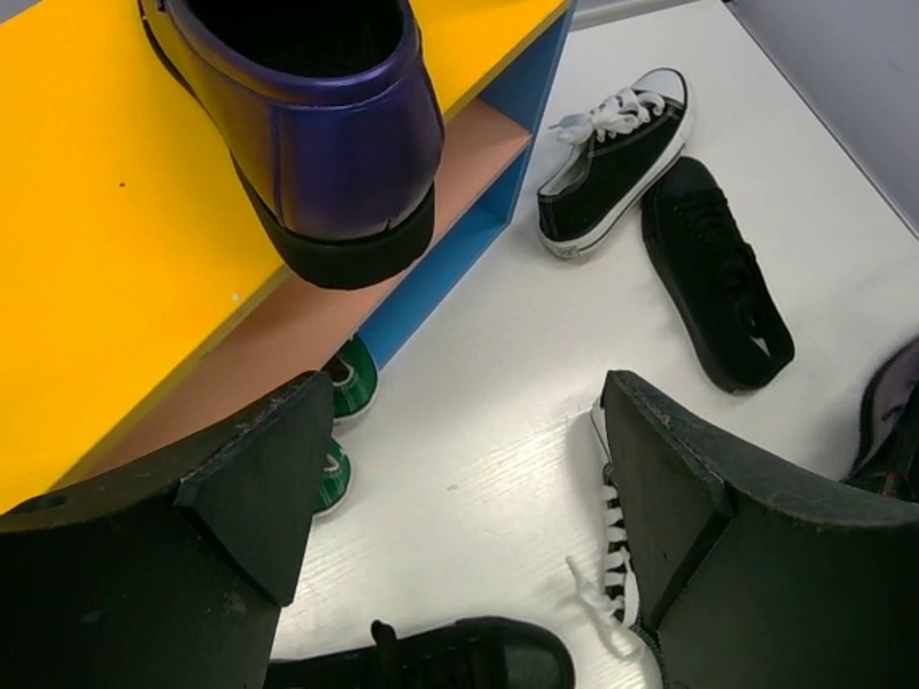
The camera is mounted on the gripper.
Input: For the glossy purple loafer seen at (279,16) to be kept by the crop, which half of the frame should be trimmed off, right or left?
Output: right
Input: Would the part of the yellow board seen at (124,253) be in the half of this photo touching the neighbouring image if the neighbour went on the right?
Output: no
